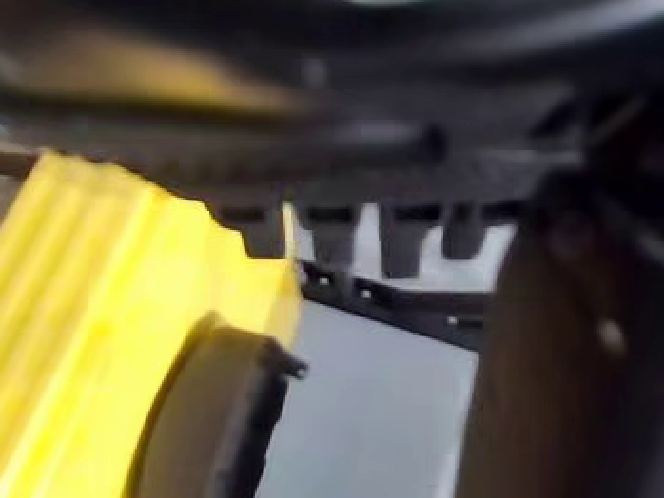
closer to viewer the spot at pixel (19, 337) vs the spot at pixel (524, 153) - The spot at pixel (524, 153)
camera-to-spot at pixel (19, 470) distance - 19.0cm
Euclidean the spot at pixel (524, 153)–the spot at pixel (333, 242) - 6.4cm
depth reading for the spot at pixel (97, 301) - 21.3cm
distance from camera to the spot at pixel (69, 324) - 20.6cm
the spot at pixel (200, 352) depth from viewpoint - 31.5cm
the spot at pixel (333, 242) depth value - 11.9cm
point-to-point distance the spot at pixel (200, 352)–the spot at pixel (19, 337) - 12.0cm
